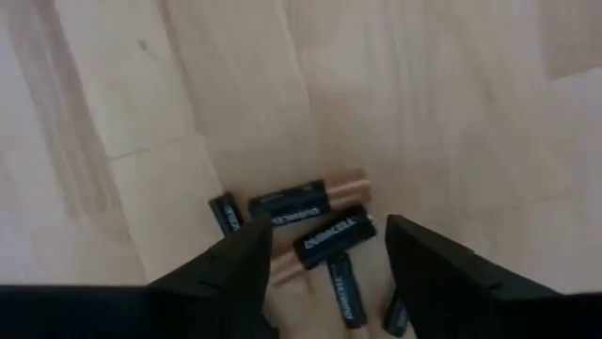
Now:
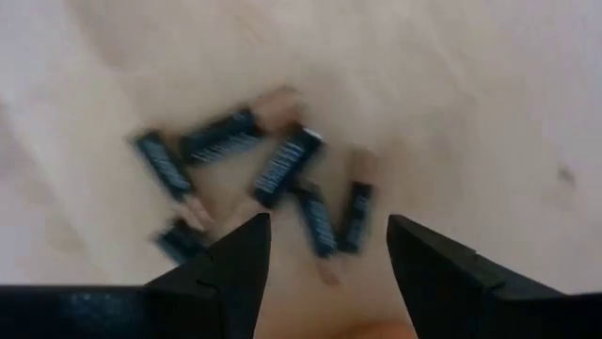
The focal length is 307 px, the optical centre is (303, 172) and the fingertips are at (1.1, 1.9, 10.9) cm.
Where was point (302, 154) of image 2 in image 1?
[350, 226]
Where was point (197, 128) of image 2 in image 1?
[266, 193]
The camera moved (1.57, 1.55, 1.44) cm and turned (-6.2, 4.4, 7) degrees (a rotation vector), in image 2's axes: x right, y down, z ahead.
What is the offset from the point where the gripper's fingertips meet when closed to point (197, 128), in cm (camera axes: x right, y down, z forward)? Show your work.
Same point in image 1: (266, 193)
Lens distortion: small
With the camera's turn undone = (266, 193) rotated by (6.2, -4.4, -7) degrees = (243, 166)
Shift in x = 243 - 197 = 46 px
Pixels from centre = 243 - 303 = -60 px
Depth = (focal length · move right - pixels from centre · move ahead) / shift = (307 · 1.57 - (-60) · 1.44) / 46 = (481.99 - (-86.4)) / 46 = 568.39 / 46 = 12.4 cm
Right of the camera = (x - centre x) · depth / focal length = (197 - 303) · 12.4 / 307 = -4.3 cm
Down from the camera = (y - centre y) · depth / focal length = (128 - 172) · 12.4 / 307 = -1.8 cm
From the fingertips = (right, down, depth) - fingertips = (-4.3, -1.8, 12.4) - (1.1, 1.9, 10.9) = (-5.4, -3.7, 1.5) cm
Is that point where the fingertips would close? no
